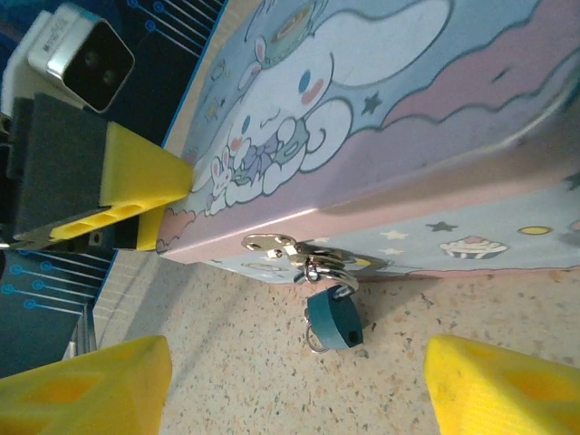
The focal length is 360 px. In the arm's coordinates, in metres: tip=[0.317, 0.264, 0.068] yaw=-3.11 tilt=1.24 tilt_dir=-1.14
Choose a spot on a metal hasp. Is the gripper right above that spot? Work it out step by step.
Metal hasp: pixel (276, 244)
Where the gripper would land: (422, 380)
Error right in the picture ≈ -0.005 m
Error up in the picture ≈ 0.034 m
Picture right, in the arm's axes = (cos(yaw), sin(yaw)) = (cos(-3.11), sin(-3.11)) = (-1.000, -0.032)
Picture up, in the arm's axes = (-sin(yaw), cos(yaw)) = (0.032, -1.000)
Move = error right * picture right + error up * picture up = -0.005 * (-1.000, -0.032) + 0.034 * (0.032, -1.000) = (0.006, -0.034) m
Target = tip + move = (0.317, 0.264) + (0.006, -0.034) = (0.323, 0.230) m
Length of the move = sqrt(0.006^2 + (-0.034)^2) = 0.035 m
Lined up (within 0.02 m)? 0.035 >= 0.02, so no
